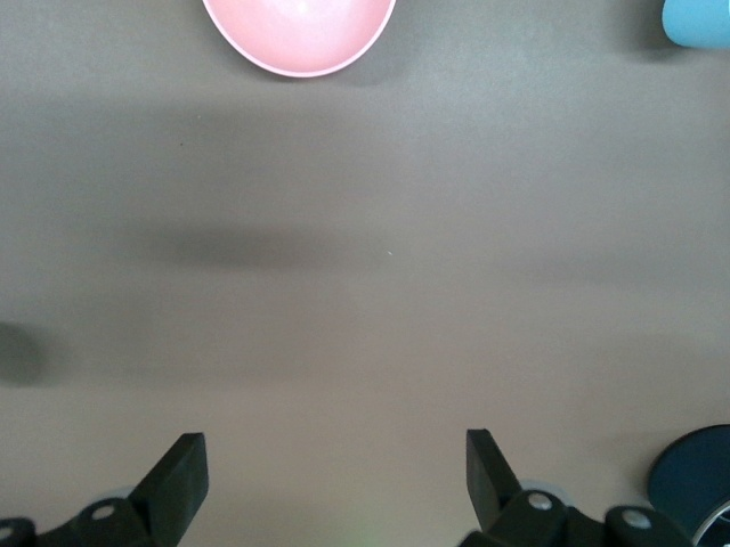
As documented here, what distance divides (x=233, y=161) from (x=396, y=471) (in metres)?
0.392

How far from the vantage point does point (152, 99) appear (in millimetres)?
359

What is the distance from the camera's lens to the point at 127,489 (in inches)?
20.23

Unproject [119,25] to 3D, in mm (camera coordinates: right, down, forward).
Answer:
(-192, -193, 338)

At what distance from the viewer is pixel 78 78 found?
35.0 cm

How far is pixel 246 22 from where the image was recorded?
316 millimetres

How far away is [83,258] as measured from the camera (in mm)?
407

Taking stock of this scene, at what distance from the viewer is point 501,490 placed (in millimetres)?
114

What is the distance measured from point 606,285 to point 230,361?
0.389 meters

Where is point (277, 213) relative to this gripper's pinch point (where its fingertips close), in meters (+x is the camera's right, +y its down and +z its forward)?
(-0.070, -0.115, 0.235)

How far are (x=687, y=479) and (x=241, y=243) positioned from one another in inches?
21.63

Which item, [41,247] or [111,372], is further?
[111,372]

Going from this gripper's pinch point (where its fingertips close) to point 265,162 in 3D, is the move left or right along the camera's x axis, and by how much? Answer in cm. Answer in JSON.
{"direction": "left", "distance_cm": 7.8}

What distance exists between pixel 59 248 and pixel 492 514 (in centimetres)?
43.5

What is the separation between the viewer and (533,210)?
0.408m

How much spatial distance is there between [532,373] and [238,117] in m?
0.388

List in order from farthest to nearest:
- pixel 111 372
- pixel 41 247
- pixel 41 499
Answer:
pixel 41 499
pixel 111 372
pixel 41 247

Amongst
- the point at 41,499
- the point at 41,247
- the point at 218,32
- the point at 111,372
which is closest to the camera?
the point at 218,32

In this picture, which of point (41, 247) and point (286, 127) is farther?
point (41, 247)

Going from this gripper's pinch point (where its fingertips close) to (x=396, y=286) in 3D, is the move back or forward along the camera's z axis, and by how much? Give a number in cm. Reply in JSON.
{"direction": "forward", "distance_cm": 26.7}

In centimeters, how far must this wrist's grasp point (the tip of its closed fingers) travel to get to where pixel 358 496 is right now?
42.8

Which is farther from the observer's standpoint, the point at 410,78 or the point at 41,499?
the point at 41,499

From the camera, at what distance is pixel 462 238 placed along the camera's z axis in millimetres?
415

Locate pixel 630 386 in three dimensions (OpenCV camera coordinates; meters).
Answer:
(0.295, 0.125, 0.491)

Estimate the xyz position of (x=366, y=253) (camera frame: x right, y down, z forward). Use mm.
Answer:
(-1, -20, 417)

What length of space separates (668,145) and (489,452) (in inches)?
15.27

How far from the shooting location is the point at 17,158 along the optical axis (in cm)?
37.2
